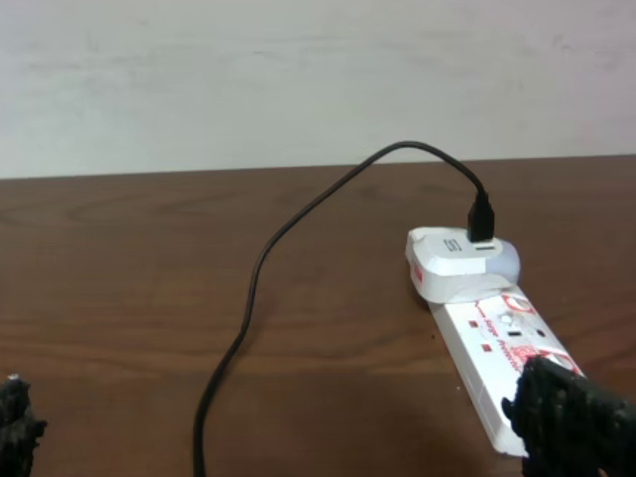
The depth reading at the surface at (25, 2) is 49 cm.
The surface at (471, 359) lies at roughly 31 cm from the camera.
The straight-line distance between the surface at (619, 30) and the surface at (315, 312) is 49 cm.
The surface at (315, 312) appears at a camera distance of 38 cm.
